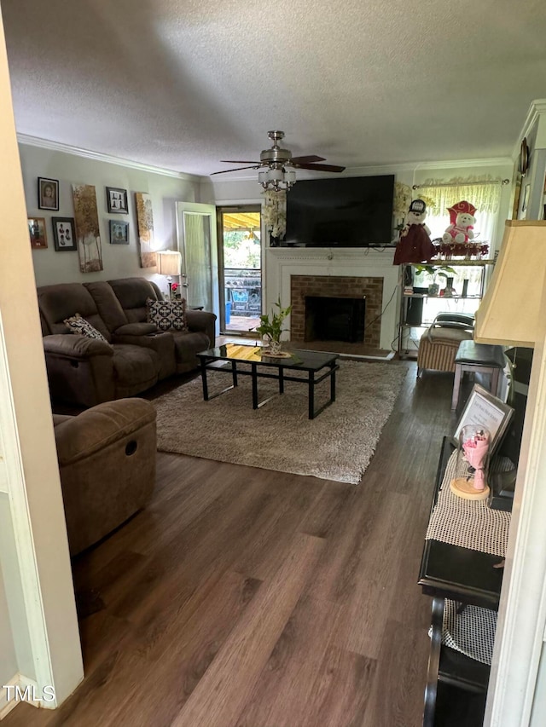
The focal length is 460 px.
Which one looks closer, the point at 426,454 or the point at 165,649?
the point at 165,649

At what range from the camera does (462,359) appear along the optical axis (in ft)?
12.9

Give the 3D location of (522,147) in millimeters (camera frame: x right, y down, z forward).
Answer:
(2135, -1854, 3957)

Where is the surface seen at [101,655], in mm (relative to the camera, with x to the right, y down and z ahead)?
(-614, 1050, 1660)

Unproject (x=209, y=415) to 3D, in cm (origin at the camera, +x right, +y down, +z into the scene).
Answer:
(-53, 44, 387)

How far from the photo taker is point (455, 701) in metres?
1.37

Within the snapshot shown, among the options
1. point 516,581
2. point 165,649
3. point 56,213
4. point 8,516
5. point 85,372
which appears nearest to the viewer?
point 516,581

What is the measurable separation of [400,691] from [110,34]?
2.93 metres

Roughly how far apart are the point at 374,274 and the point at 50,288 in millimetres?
3894

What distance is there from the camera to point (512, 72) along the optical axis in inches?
104

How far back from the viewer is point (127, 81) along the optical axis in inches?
108

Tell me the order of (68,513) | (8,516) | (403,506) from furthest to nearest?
(403,506) > (68,513) > (8,516)

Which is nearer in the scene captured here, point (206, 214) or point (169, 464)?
point (169, 464)

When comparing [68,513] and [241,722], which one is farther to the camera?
[68,513]

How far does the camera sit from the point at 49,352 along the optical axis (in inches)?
157

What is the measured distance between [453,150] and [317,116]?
2.15 metres

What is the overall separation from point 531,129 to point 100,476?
3.94 metres

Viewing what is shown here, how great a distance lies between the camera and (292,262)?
6.53 meters

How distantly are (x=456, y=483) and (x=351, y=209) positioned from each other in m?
5.13

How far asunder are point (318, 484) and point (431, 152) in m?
4.03

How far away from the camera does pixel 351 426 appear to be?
12.0ft

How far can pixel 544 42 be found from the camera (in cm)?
223

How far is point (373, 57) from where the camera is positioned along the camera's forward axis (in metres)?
2.42
